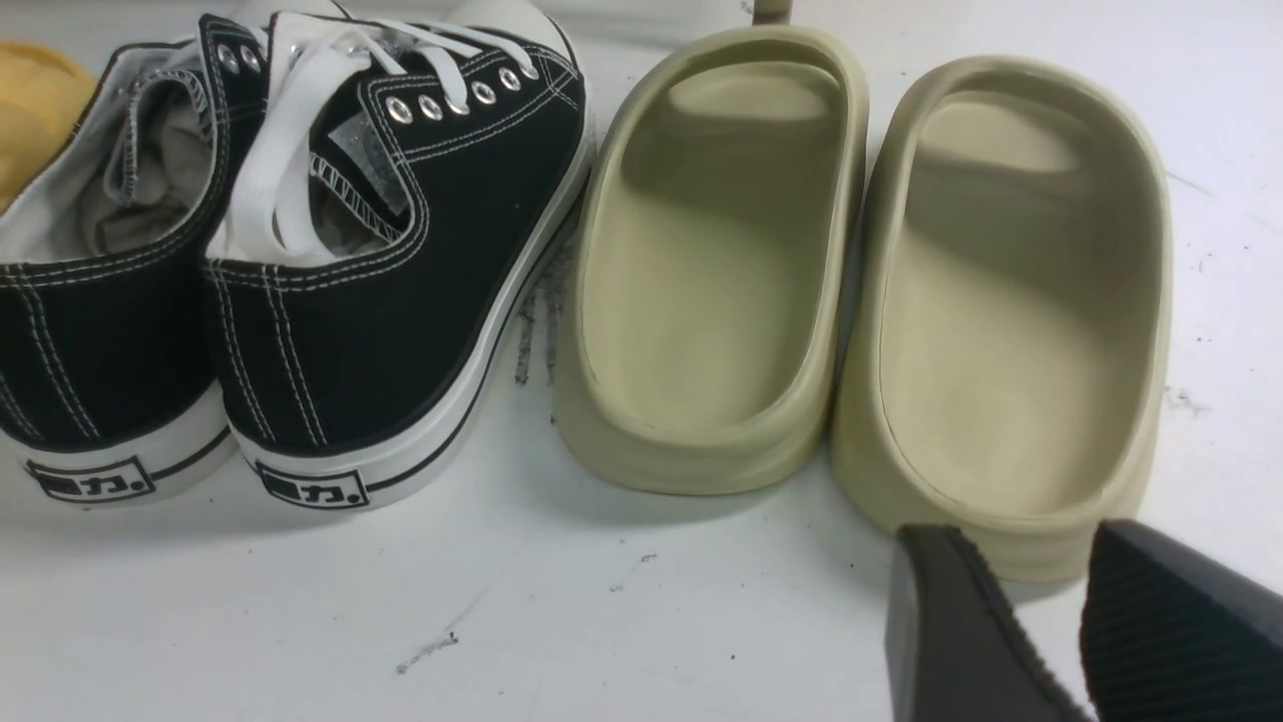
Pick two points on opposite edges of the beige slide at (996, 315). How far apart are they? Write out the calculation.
Real size ≈ 10.5 cm
Edges: (859, 295), (1168, 342)
Size in pixels = √((1168 − 859)² + (342 − 295)²) = 313 px
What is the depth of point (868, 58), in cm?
53.7
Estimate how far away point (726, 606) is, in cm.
30.9
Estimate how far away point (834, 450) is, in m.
0.331
